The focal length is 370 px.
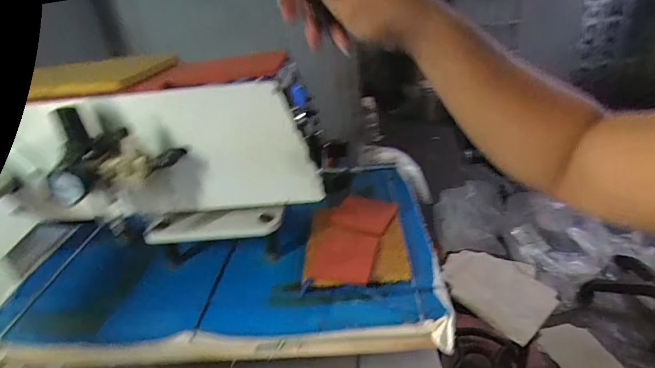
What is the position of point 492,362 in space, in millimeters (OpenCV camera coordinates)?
(638, 691, 1438)

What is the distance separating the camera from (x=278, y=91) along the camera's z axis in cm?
42.1

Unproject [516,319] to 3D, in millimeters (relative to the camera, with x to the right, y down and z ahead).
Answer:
(560, 399, 1097)

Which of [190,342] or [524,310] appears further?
[524,310]

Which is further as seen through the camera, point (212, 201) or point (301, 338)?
point (212, 201)

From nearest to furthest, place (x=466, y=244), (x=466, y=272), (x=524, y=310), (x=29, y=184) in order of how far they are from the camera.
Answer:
(x=29, y=184) < (x=524, y=310) < (x=466, y=272) < (x=466, y=244)

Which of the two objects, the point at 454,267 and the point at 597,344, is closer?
the point at 454,267

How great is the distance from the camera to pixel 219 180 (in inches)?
18.69

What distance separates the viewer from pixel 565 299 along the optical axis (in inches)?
66.65

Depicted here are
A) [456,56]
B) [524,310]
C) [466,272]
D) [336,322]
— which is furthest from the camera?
[466,272]

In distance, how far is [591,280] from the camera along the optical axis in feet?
5.658

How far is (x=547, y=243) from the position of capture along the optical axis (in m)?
1.924

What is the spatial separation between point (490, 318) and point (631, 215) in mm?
951

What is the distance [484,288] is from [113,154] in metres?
1.143

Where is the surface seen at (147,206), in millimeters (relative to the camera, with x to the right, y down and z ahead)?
(-238, 29, 492)

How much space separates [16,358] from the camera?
464 millimetres

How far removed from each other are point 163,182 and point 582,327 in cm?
184.2

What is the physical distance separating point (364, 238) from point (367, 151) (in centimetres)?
99.3

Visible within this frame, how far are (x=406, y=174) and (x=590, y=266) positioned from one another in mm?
1088

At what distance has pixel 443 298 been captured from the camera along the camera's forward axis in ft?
1.447

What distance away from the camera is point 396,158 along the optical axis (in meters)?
1.523

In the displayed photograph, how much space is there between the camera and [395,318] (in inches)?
16.91

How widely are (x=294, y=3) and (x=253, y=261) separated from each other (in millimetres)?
344
